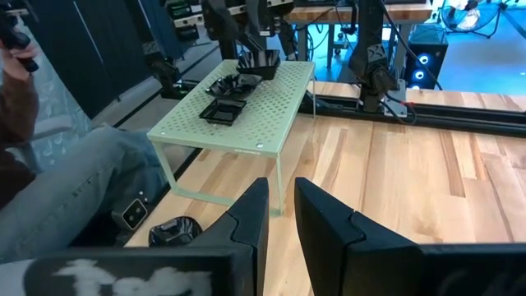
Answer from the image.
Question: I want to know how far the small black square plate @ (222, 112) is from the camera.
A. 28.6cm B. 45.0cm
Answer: B.

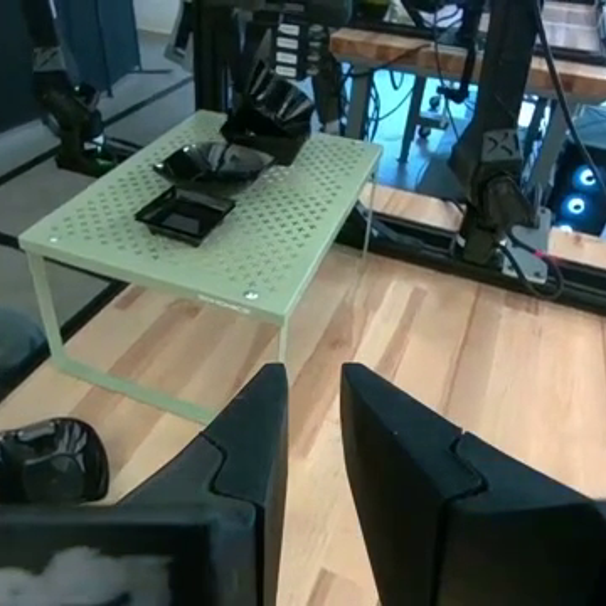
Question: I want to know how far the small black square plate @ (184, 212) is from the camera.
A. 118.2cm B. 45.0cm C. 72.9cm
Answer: B.

